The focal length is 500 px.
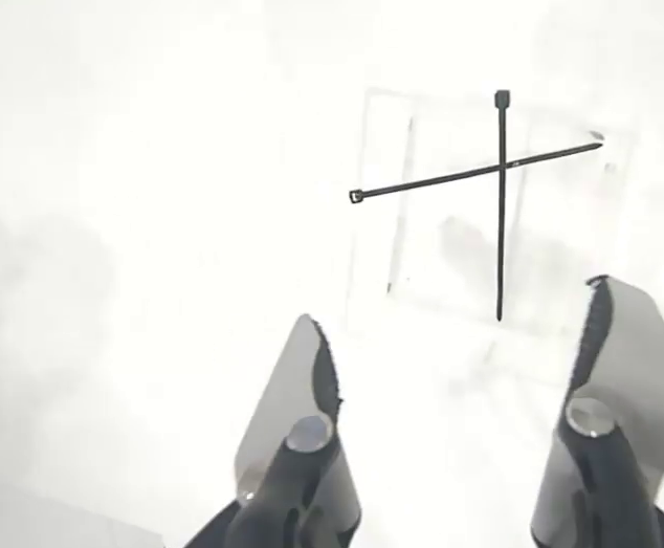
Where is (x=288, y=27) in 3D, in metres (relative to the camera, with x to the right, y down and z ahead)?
(-0.013, -0.103, 0.222)

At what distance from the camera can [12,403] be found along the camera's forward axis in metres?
0.371

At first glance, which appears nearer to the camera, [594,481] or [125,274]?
[594,481]

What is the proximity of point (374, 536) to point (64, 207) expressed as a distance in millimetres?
252

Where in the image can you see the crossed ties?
(501, 168)

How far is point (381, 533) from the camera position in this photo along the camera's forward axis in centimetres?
26.2

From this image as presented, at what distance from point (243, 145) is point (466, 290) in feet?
0.411

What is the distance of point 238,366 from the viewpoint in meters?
0.279

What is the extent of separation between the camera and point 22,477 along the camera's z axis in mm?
388

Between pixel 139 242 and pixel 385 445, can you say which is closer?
pixel 385 445

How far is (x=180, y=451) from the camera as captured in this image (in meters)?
0.314

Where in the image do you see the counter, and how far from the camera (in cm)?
(92, 58), 27.2 cm

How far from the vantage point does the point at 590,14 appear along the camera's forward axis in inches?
6.52

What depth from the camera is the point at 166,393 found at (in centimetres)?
30.8

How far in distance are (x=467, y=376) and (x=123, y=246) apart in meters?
0.200

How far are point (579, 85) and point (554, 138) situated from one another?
21mm

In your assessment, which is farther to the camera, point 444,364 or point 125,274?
point 125,274

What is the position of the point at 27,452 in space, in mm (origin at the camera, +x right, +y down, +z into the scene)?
(-201, 126, 378)

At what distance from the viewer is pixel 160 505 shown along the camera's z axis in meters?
0.335
